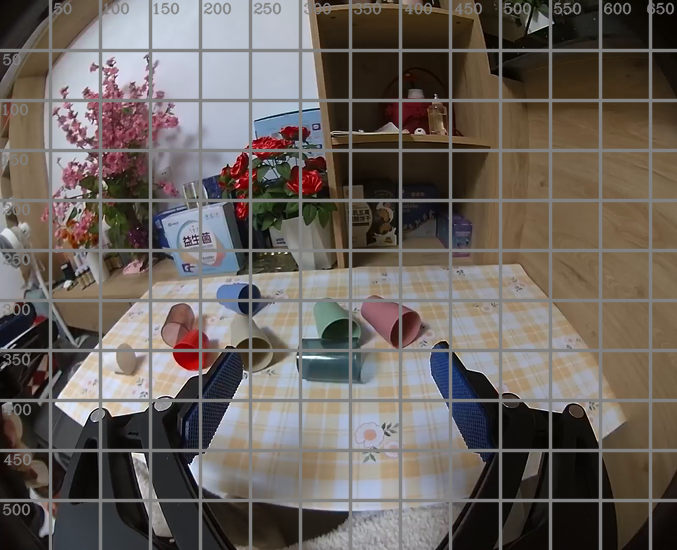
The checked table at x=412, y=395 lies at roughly 35.7 cm from the camera.
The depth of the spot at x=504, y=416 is 6.2 cm.
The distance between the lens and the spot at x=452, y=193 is 87.7 cm.
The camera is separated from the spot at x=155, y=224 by 100.3 cm.
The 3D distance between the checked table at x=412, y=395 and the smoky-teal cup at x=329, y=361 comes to 13.8 cm.
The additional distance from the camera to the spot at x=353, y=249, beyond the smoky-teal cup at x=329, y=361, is 54.0 cm.
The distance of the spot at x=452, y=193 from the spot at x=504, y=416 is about 97.8 cm.
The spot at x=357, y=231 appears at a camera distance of 88.9 cm.
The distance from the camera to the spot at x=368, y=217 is 86.3 cm.
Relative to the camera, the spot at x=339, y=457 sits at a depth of 28.3 cm.
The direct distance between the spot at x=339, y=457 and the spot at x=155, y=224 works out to 122.0 cm.
